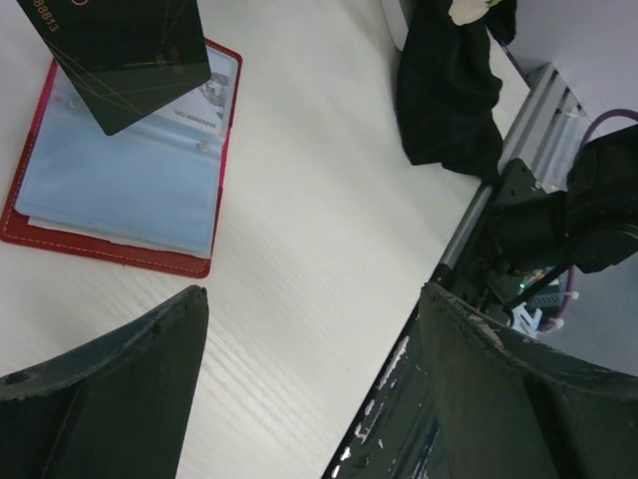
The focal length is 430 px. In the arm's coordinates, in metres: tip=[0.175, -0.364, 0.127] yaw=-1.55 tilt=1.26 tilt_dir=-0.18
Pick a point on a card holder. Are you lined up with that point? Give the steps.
Card holder: at (74, 159)
Going straight down, the gripper lands at: (205, 329)
Gap right in the image: about -0.079 m
Gap up in the image: about 0.081 m
Image right, in the arm's axes = (cos(yaw), sin(yaw)) = (cos(-1.55), sin(-1.55)) = (0.021, -1.000)
Image up, in the arm's axes = (-sin(yaw), cos(yaw)) = (1.000, 0.021)
Move = gap right * image right + gap up * image up = -0.079 * (0.021, -1.000) + 0.081 * (1.000, 0.021) = (0.079, 0.081) m
Target = tip + move = (0.175, -0.364) + (0.079, 0.081) = (0.254, -0.283) m
Distance to move = sqrt(0.079^2 + 0.081^2) = 0.113 m
Lined up (within 0.02 m)? 0.113 >= 0.02, so no
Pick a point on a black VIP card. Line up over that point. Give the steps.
Black VIP card: at (127, 44)
Going straight down, the gripper lands at: (205, 329)
Gap right in the image: about -0.068 m
Gap up in the image: about 0.083 m
Image right, in the arm's axes = (cos(yaw), sin(yaw)) = (cos(-1.55), sin(-1.55)) = (0.021, -1.000)
Image up, in the arm's axes = (-sin(yaw), cos(yaw)) = (1.000, 0.021)
Move = gap right * image right + gap up * image up = -0.068 * (0.021, -1.000) + 0.083 * (1.000, 0.021) = (0.082, 0.070) m
Target = tip + move = (0.175, -0.364) + (0.082, 0.070) = (0.257, -0.294) m
Distance to move = sqrt(0.082^2 + 0.070^2) = 0.108 m
Lined up before moving (within 0.02 m)? 0.108 >= 0.02, so no
